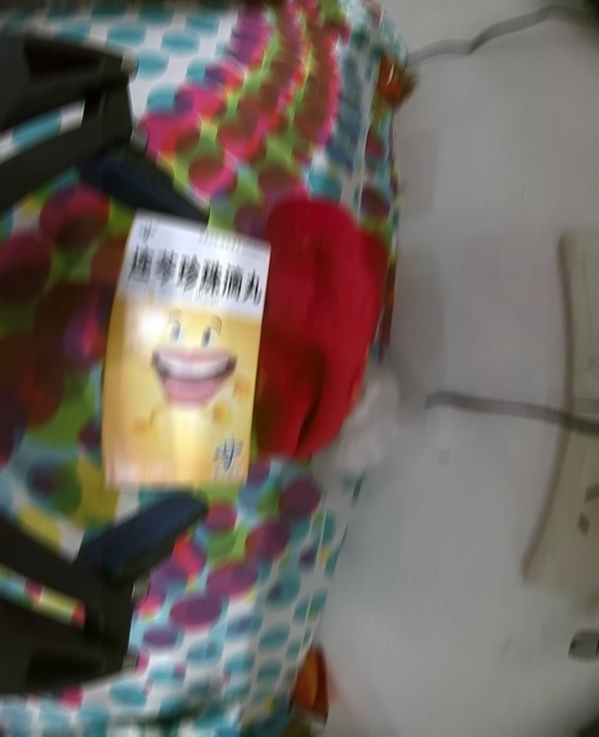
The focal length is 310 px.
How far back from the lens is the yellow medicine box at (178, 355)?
Somewhere near 9 cm.
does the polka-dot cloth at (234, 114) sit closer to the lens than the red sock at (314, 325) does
No
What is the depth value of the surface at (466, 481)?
13 cm or so.
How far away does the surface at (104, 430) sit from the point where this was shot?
The camera is 7 cm from the surface at (104, 430).
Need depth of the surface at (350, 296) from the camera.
10 cm, roughly.
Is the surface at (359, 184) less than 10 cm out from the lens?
No
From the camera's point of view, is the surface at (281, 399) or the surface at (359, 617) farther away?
It would be the surface at (359, 617).
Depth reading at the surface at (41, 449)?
That's 8 cm.
